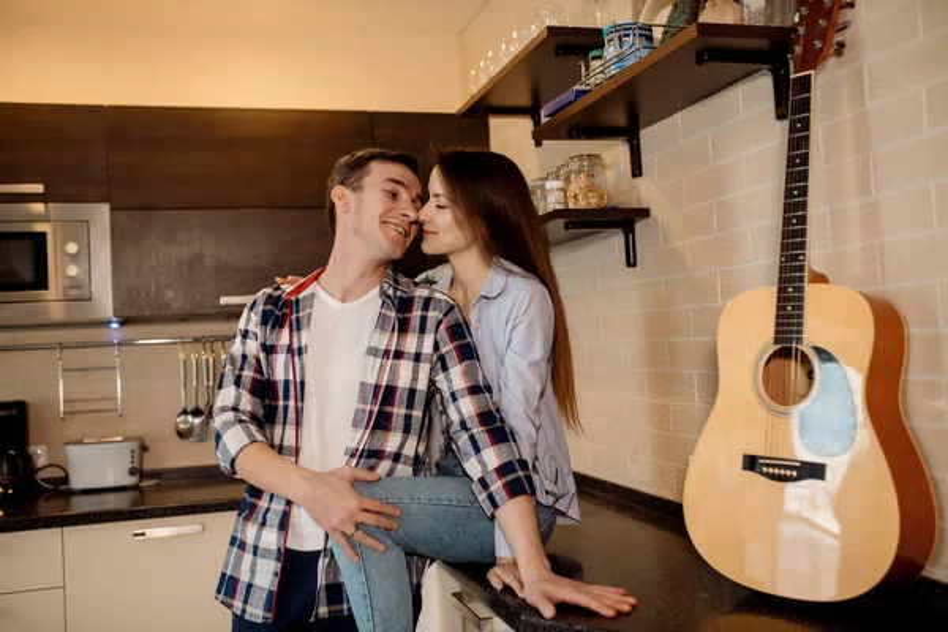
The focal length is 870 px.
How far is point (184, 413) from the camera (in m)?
3.345
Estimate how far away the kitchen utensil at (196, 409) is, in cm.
335.7
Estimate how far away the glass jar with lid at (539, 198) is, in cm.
234.8
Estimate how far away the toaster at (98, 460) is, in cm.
311.7
